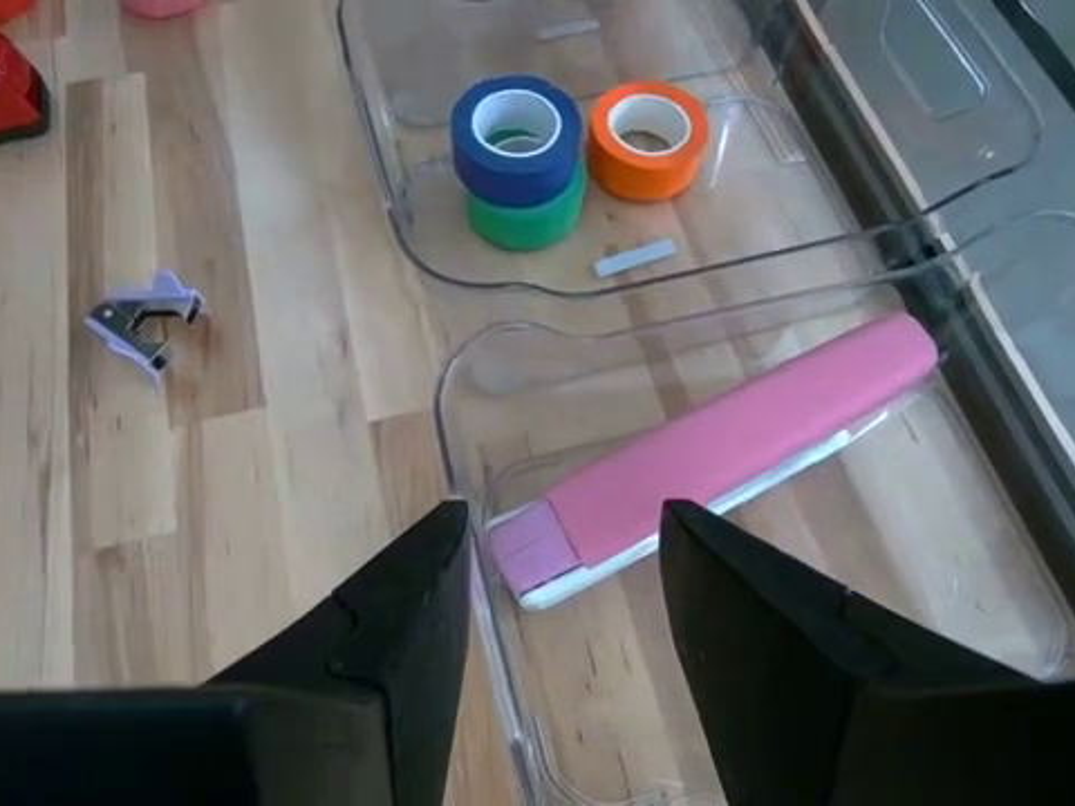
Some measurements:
**To slide the pink stapler toward the centre of the photo, which side of it should you push on, right or left?
Options: right | left**
right

**To slide the pink stapler to the nearest side edge of the photo, which way should it move, left or right?
Options: right | left**
right

**After rotating the image 180 degrees, would the green roll at [516, 227] be shown higher than the pink stapler?
Options: no | yes**
no

